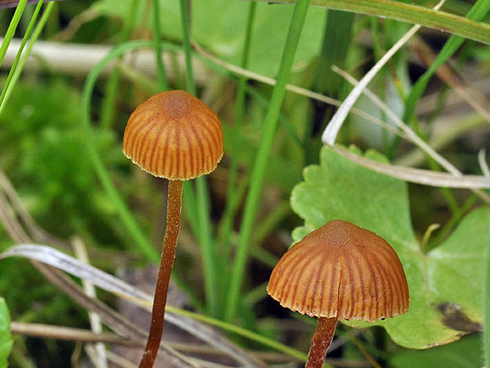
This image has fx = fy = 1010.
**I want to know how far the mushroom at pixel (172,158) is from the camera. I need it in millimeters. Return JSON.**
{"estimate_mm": 103}

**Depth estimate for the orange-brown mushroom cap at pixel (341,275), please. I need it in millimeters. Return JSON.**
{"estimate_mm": 101}

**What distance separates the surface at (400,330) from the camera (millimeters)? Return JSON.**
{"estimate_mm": 120}

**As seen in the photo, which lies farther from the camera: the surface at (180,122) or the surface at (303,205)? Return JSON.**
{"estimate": "surface at (303,205)"}

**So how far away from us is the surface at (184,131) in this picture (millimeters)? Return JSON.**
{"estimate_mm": 103}

